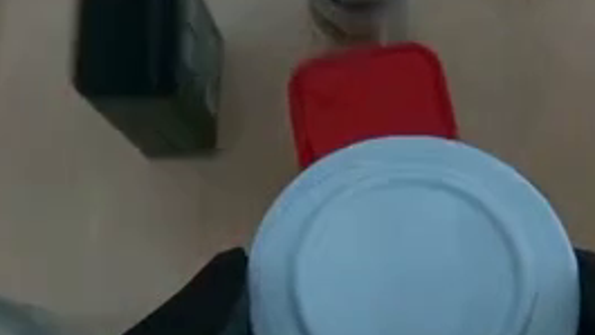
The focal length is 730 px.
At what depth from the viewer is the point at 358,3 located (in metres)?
0.267

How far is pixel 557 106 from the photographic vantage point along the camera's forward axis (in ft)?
0.982

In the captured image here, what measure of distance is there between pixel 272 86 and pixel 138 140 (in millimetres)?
64

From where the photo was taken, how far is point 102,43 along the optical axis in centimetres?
22.7

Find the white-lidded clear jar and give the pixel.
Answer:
[416, 282]

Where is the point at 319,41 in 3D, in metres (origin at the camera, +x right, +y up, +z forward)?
(0.010, 0.053, 0.312)

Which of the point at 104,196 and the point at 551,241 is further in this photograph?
the point at 104,196

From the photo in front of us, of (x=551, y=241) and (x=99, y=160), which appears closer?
(x=551, y=241)

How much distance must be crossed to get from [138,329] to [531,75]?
25.8 cm

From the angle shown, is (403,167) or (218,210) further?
(218,210)

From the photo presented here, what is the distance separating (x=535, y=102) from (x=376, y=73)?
11.1 cm

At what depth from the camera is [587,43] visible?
1.001 feet

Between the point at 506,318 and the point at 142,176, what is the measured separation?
0.228 meters

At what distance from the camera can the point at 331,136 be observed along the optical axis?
0.215m

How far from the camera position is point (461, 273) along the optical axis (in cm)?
9.5

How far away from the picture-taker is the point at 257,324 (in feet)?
0.315

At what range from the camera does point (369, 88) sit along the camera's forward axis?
0.716ft

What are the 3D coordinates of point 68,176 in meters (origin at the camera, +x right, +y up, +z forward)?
(-0.092, -0.004, 0.303)
